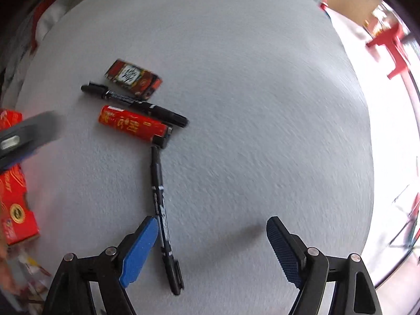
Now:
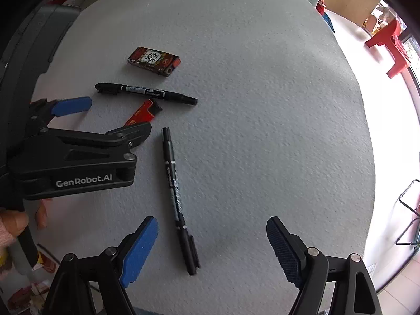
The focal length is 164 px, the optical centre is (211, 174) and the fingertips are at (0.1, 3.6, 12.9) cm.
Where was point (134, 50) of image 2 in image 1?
[112, 63]
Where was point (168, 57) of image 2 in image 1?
[147, 76]
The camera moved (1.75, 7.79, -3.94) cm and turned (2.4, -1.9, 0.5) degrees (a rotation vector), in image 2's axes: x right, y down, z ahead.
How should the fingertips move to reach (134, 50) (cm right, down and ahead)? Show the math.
Same point in image 1: (112, 63)
Lens distortion: too large to triangulate
Depth ≈ 17.8 cm
Right of the camera ≈ -12.1 cm
Down from the camera ≈ -19.3 cm
Offset = (right, down, depth) - fingertips = (-12.1, -19.3, 17.8) - (0.1, 3.6, 12.9) = (-12.2, -22.9, 4.9) cm
Is that point where the fingertips would close? no
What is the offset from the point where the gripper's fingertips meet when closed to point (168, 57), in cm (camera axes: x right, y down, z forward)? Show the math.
Same point in image 1: (147, 76)
Lens distortion: too large to triangulate
Depth ≈ 16.0 cm
Right of the camera ≈ -5.4 cm
Down from the camera ≈ -14.6 cm
Offset = (right, down, depth) - fingertips = (-5.4, -14.6, 16.0) - (0.1, 3.6, 12.9) = (-5.5, -18.2, 3.1) cm
Is that point where the fingertips would close? no
